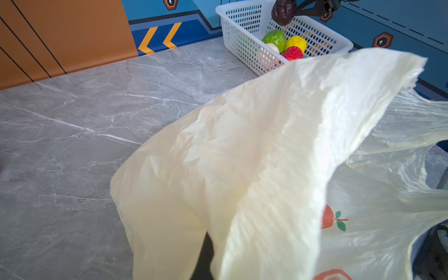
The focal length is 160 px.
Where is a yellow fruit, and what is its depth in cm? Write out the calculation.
Location: (296, 41)
Edge pixels: (286, 41), (306, 46)
Apparent size = √((306 - 286)² + (46 - 41)²) = 21 px
Actual size ≈ 6.2 cm
Distance = focal length · actual size / apparent size = 160 · 6.2 / 21 = 47.2 cm
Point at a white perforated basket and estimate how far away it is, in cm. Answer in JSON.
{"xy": [248, 21], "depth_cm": 57.5}
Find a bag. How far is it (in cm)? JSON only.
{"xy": [305, 114], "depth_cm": 5.2}
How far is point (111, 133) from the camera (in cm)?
33.8
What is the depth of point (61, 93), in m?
0.383
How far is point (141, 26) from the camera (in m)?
0.475
